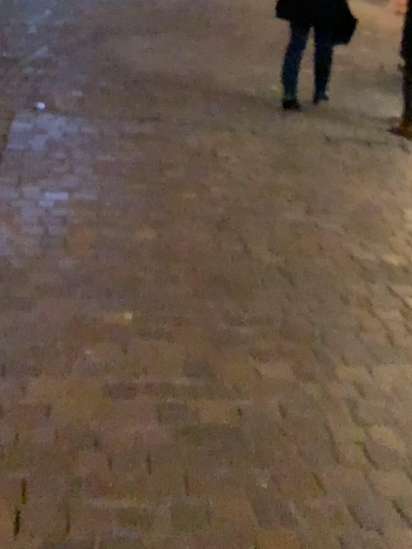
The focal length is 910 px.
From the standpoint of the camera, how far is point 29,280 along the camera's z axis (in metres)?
3.21

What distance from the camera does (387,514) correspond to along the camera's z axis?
2.18 m

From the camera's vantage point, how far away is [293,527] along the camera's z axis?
2.09m

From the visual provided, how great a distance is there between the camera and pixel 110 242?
3.63m

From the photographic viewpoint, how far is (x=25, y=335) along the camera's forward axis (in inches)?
111

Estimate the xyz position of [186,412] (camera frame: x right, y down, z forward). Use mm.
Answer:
(-53, 379, 2516)

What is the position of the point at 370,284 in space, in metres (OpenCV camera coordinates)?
(0.63, 0.04, 3.53)

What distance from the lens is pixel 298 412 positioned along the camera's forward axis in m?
2.57

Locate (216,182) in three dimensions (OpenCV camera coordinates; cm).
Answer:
(5, -46, 451)

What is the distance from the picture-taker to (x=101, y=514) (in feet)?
6.78

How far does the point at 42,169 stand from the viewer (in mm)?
4411

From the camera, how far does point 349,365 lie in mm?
2875
